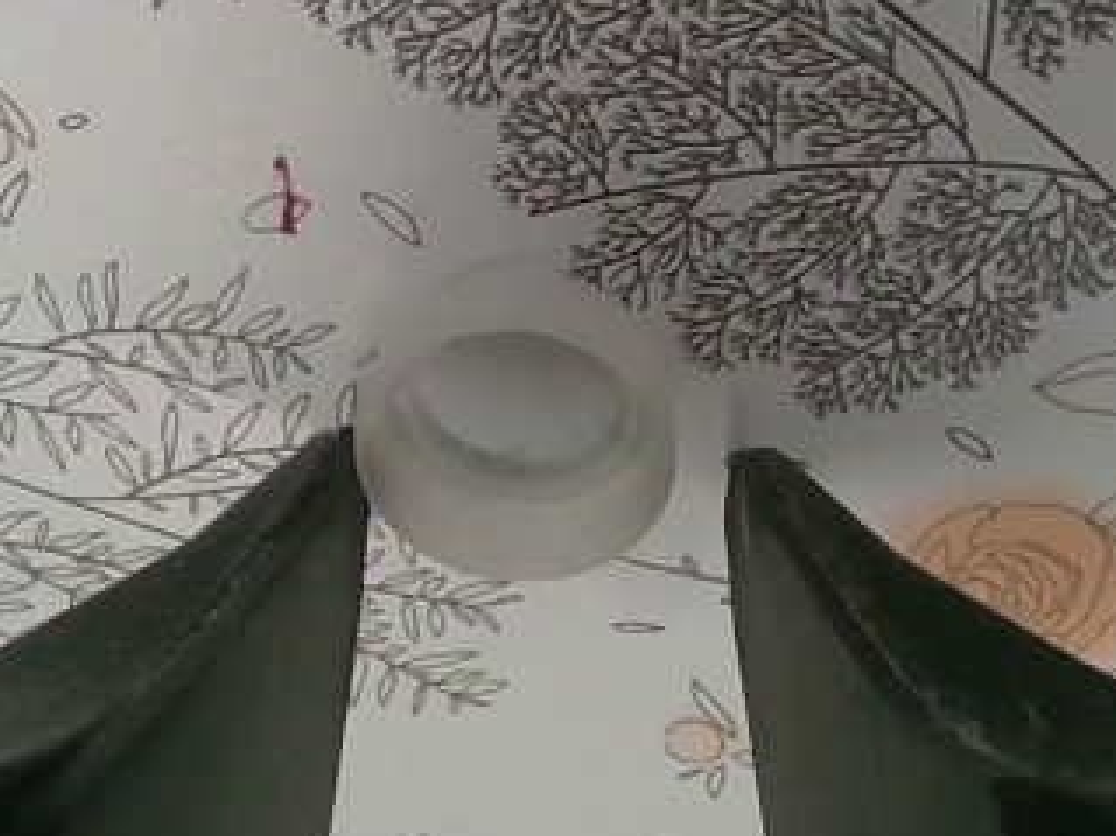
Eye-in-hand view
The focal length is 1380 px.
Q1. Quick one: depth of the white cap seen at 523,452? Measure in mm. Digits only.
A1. 154

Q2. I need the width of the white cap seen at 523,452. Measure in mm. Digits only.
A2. 35

